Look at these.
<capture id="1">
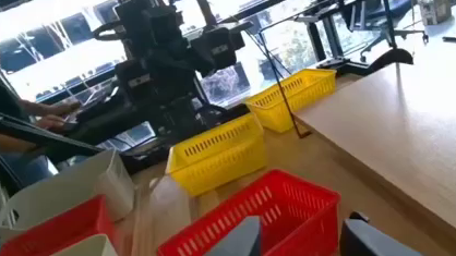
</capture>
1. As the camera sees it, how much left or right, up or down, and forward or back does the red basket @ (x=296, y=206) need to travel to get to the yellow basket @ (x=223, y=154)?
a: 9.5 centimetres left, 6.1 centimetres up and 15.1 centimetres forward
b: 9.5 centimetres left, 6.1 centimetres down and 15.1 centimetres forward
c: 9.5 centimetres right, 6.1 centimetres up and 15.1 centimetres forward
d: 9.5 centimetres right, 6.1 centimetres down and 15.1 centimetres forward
a
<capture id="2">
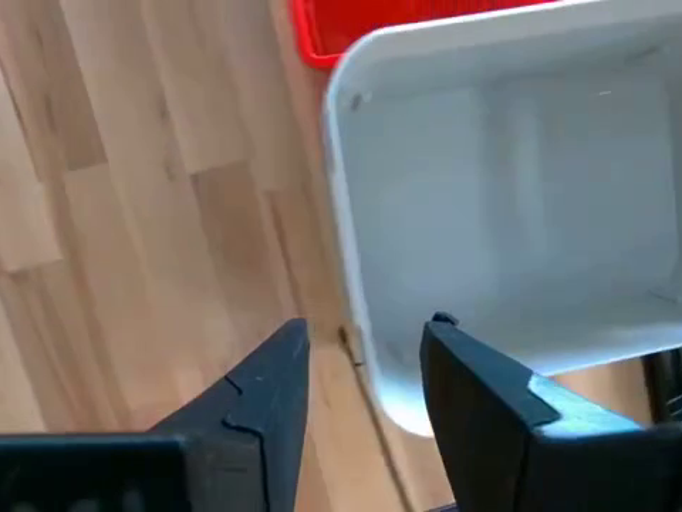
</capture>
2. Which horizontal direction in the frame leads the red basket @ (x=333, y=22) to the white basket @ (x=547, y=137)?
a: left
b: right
b
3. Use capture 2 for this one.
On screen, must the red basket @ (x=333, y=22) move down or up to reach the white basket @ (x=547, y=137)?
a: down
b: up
a
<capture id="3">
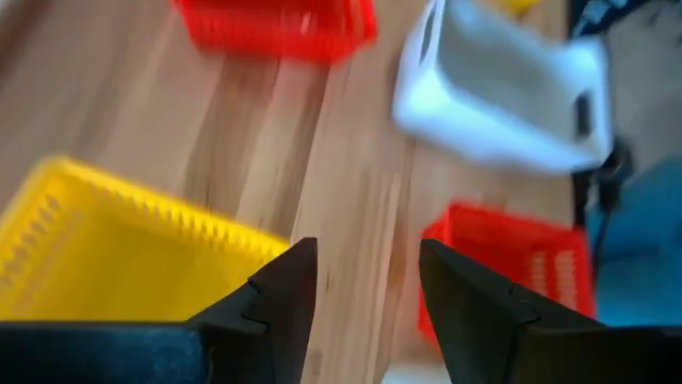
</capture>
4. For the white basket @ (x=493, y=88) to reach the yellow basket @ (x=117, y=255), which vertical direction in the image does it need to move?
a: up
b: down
b
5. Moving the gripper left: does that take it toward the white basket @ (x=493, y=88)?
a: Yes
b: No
b
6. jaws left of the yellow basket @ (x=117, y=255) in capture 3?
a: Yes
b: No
b
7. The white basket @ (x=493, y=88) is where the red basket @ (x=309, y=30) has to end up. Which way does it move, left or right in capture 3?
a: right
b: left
a
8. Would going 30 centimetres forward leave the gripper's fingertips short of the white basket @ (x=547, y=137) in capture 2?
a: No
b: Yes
a
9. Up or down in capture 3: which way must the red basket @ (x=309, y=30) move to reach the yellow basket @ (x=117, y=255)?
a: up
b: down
b
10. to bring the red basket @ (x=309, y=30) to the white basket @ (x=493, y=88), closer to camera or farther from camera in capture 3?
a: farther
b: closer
a
